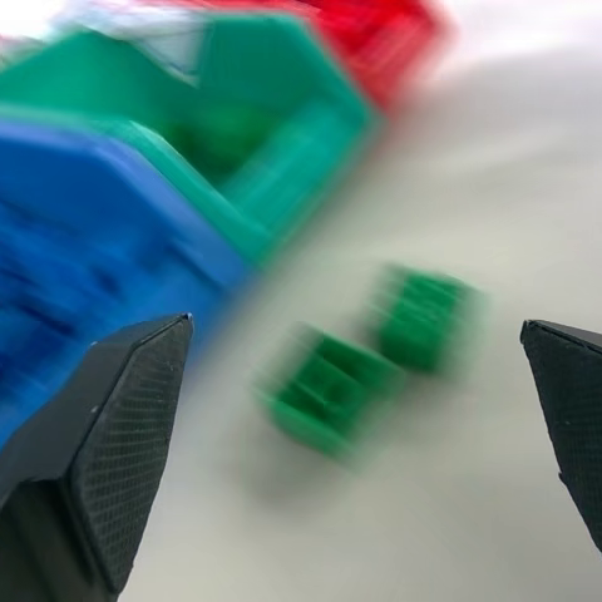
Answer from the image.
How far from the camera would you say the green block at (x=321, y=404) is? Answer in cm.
~16.3 centimetres.
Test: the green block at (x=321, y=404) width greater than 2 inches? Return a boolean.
False
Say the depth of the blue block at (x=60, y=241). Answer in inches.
~8.5 inches.
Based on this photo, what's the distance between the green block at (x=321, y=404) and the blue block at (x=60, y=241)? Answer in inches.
~5.6 inches.
